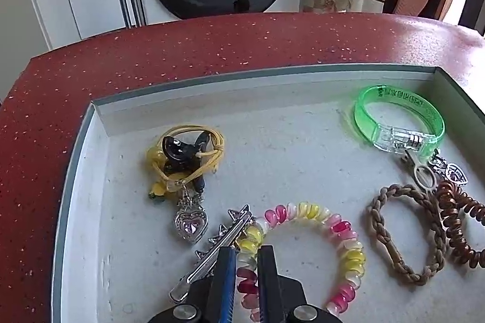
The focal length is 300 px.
the shallow grey-white tray near (293, 147) distance from the charm near (190, 218) ... 8 cm.
distant one of the shallow grey-white tray, the charm near (190, 218) ... The shallow grey-white tray.
width across the charm near (190, 218) ... 2 cm.
